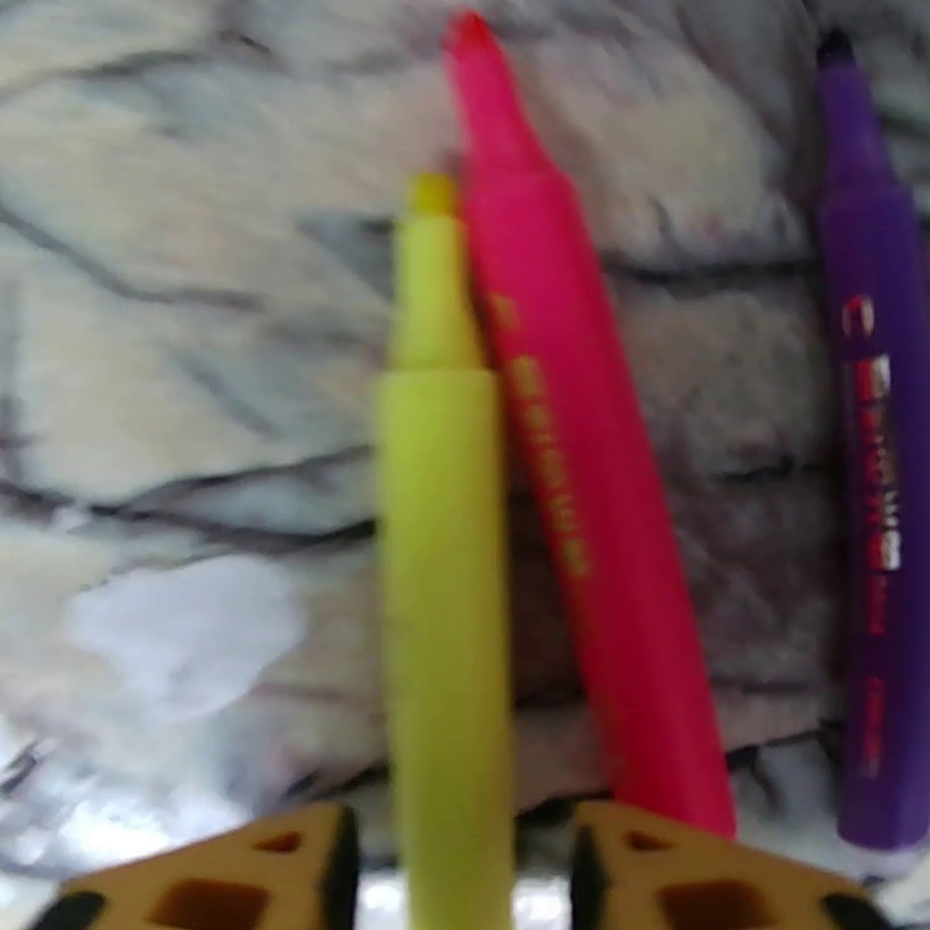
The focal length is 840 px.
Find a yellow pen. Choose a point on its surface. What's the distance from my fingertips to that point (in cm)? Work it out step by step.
Where the fingertips would meet: pixel (487, 774), depth ≈ 9.0 cm
Yellow pen: pixel (441, 526), depth ≈ 9.7 cm
Ahead = object depth − fingertip depth = 9.7 − 9.0 = 0.7 cm
Right of the fingertips ≈ -0.5 cm
Down from the fingertips ≈ -2.9 cm
Total distance = √(ahead² + right² + down²) = √(0.7² + (-0.5)² + (-2.9)²) = 3.0 cm
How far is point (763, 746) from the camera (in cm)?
10.6
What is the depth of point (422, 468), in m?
0.098
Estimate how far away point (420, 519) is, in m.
0.098
